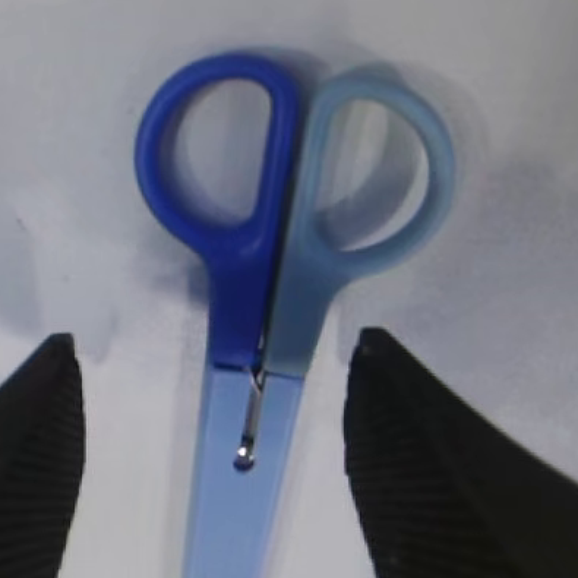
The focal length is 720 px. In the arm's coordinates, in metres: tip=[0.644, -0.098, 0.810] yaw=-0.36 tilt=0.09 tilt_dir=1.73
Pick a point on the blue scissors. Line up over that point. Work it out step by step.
Blue scissors: pixel (265, 318)
Going straight down, the gripper lands at: (210, 334)
Error right in the picture ≈ 0.009 m
Error up in the picture ≈ 0.001 m
Picture right, in the arm's axes = (cos(yaw), sin(yaw)) = (cos(-0.36), sin(-0.36)) = (0.936, -0.352)
Picture up, in the arm's axes = (-sin(yaw), cos(yaw)) = (0.352, 0.936)
Move = error right × picture right + error up × picture up = 0.009 × (0.936, -0.352) + 0.001 × (0.352, 0.936) = (0.009, -0.002) m
Target = tip + move = (0.644, -0.098) + (0.009, -0.002) = (0.653, -0.100) m
Length of the move = √(0.009² + (-0.002)²) = 0.009 m
Lined up before the move (within 0.02 m)? 0.009 < 0.02, so yes
